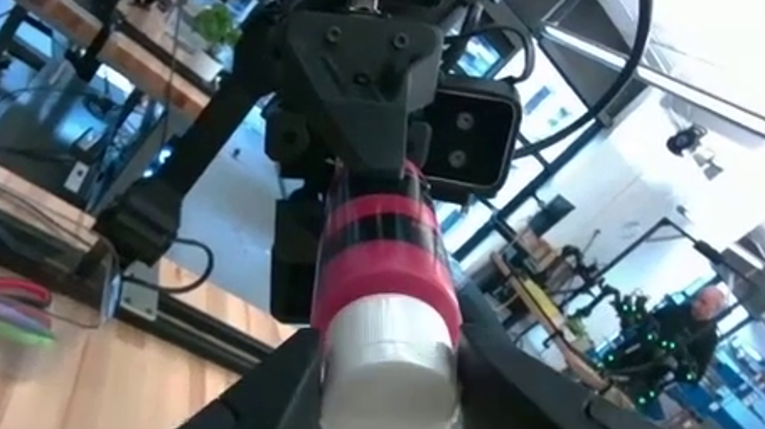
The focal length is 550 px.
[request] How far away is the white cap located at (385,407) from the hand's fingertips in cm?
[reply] 1.3 cm
